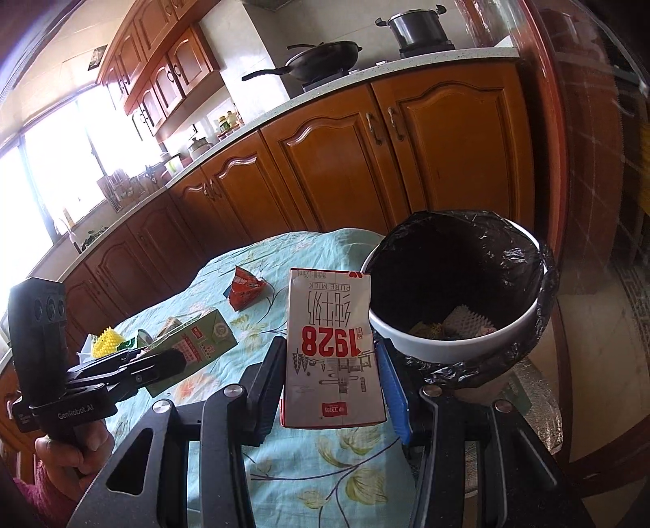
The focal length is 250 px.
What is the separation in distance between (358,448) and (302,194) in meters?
0.920

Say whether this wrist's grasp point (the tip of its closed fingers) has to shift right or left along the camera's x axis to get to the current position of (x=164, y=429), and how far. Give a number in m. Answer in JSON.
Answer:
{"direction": "left", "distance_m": 0.050}

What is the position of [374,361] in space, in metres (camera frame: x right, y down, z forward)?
(0.021, 0.039, 0.114)

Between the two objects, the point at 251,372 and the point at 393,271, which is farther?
the point at 393,271

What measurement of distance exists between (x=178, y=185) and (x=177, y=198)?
113mm

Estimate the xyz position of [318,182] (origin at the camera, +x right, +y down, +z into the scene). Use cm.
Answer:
(-4.3, -35.5, 87.8)

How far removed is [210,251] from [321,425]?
1616 mm

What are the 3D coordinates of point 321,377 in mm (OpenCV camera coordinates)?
(-4, 44, 106)

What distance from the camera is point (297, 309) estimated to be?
123mm

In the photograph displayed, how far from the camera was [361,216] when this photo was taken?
90.7cm

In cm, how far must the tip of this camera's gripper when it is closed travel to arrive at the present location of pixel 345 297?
2.8

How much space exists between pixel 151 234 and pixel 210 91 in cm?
101.5

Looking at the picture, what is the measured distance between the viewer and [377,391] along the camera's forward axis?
105 mm

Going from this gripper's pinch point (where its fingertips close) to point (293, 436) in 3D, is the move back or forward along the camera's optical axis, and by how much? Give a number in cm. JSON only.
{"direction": "forward", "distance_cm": 4.8}

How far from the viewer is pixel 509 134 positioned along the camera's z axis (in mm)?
487

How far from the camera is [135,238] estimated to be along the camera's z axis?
1.120m

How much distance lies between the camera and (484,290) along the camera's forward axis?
0.988 ft

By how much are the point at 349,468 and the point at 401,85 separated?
807 millimetres

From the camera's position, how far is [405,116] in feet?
1.962

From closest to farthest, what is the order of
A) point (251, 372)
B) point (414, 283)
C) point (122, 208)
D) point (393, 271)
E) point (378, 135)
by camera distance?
point (251, 372) → point (393, 271) → point (414, 283) → point (378, 135) → point (122, 208)

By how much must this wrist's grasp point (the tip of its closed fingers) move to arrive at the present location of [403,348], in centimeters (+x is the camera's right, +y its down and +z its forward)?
(5.9, 2.1, 6.5)

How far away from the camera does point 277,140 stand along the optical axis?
80.8 centimetres

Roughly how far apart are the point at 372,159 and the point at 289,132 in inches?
12.39

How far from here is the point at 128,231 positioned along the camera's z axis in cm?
108.1

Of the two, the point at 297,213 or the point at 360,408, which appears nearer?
the point at 360,408

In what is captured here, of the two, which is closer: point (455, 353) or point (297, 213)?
point (455, 353)

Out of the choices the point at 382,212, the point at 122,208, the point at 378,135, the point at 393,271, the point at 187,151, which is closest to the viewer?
the point at 393,271
